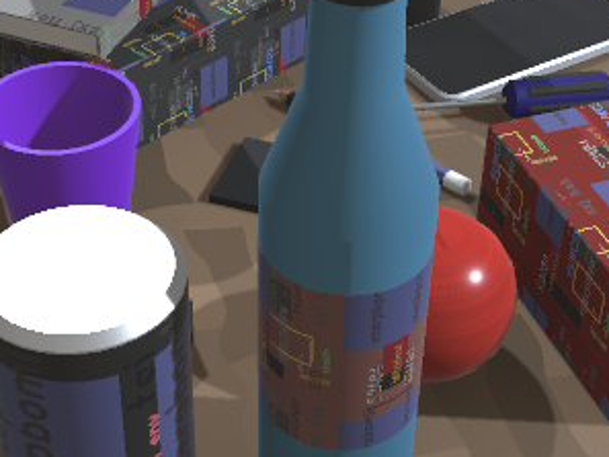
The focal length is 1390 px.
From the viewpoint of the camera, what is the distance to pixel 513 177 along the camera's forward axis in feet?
1.967

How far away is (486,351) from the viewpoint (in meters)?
0.553

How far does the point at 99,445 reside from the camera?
47.0 centimetres

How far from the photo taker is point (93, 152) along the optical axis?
57.6 centimetres

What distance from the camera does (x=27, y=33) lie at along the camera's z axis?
0.681m

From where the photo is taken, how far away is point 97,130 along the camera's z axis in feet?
2.089

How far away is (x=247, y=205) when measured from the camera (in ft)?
2.177

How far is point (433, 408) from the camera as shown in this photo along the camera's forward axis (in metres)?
0.570
